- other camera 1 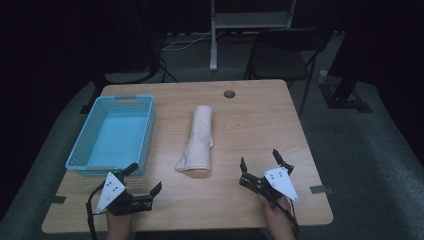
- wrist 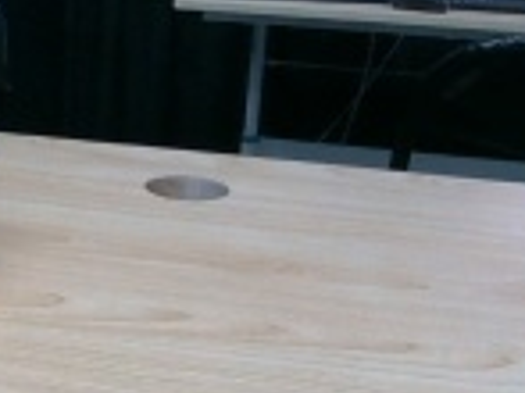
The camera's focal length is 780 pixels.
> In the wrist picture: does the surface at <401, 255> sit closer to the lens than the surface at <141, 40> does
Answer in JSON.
{"result": true}
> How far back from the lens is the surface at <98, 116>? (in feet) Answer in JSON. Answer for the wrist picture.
{"result_ft": 7.3}
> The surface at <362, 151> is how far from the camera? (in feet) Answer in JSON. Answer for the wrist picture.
{"result_ft": 6.6}
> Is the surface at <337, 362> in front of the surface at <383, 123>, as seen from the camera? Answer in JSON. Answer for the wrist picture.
{"result": true}
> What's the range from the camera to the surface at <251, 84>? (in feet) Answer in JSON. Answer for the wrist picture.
{"result_ft": 6.1}
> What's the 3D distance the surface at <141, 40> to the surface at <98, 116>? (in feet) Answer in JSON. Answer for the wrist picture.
{"result_ft": 0.8}
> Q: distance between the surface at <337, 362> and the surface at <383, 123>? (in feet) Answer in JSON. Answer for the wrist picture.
{"result_ft": 6.2}
